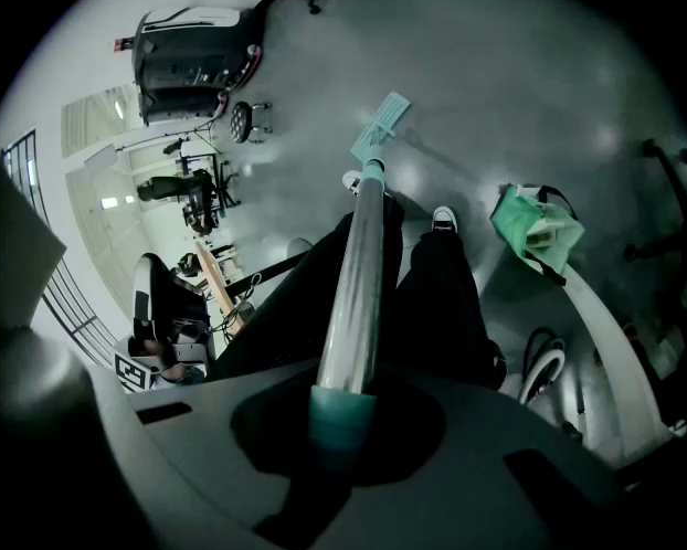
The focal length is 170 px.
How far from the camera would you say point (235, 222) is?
7.560ft

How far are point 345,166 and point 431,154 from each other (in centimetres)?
46.3

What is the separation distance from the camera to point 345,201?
3.076 ft

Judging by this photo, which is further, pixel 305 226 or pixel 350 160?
pixel 305 226

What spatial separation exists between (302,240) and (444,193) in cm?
107.5

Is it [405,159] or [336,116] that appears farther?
[336,116]

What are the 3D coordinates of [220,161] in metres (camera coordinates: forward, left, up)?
(1.858, 1.844, 1.687)

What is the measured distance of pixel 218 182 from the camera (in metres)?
2.136

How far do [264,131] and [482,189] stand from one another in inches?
59.70

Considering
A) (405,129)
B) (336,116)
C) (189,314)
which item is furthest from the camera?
(336,116)

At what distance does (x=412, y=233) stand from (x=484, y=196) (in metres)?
0.359

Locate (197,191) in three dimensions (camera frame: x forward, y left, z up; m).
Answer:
(1.407, 1.664, 0.941)

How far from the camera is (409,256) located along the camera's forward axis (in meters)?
0.827

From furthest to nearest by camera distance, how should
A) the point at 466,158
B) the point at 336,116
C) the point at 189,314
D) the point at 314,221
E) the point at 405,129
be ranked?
1. the point at 314,221
2. the point at 336,116
3. the point at 405,129
4. the point at 466,158
5. the point at 189,314

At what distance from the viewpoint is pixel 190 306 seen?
19.5 cm

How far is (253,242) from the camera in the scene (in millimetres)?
2111

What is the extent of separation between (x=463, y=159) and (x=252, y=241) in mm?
2382

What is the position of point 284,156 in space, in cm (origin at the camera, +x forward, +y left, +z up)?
(106.5, 44.9, 90.1)

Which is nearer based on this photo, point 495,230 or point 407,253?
point 495,230

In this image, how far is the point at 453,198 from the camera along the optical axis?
0.582 m

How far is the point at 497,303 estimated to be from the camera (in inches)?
23.70

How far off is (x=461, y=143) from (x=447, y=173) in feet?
0.452

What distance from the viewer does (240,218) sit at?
2095 mm
